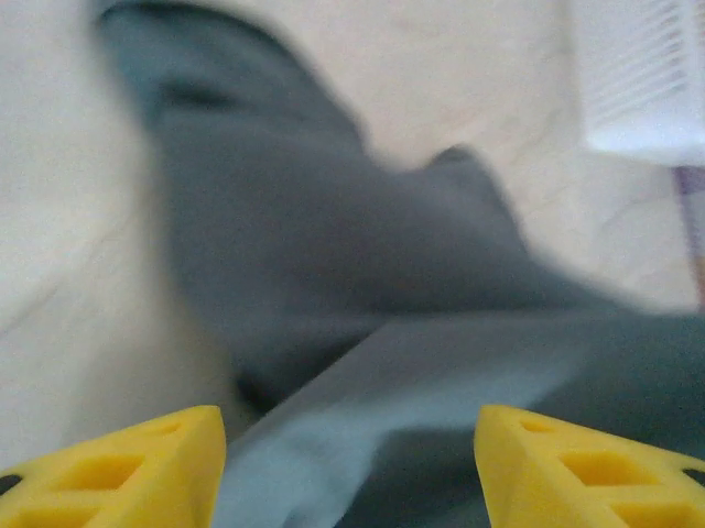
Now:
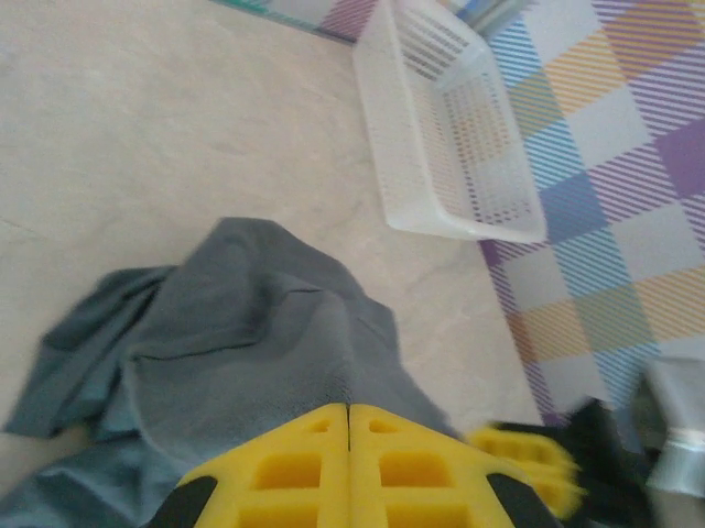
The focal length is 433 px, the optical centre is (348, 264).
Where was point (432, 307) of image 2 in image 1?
[625, 254]
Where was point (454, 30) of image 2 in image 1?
out of view
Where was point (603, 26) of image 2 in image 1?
out of view
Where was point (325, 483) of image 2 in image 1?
on the gripper
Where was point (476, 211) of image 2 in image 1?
hidden
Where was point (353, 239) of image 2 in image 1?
[548, 164]
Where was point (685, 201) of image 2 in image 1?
out of view
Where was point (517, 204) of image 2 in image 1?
out of view
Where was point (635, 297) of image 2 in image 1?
out of view
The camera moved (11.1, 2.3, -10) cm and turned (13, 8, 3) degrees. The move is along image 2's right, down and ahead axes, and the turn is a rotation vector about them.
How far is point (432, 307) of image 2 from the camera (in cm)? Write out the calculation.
Same point in image 1: (625, 254)
Lens distortion: small
With the camera's turn undone = (625, 254) rotated by (-13, -8, -3) degrees = (552, 338)
Disparity in x = 552 − 432 = 120 px
Pixels from centre = 552 − 348 = 204 px
Depth = (focal length × move right − pixels from centre × move ahead) ÷ disparity = (433 × 11.1 − 204 × (-10)) ÷ 120 = (4806.3 − (-2040)) ÷ 120 = 6846.3 ÷ 120 = 57.1 cm
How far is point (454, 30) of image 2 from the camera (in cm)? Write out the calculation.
Same point in image 1: out of view, so can't triangulate
Depth by eye ≈ 64.4 cm
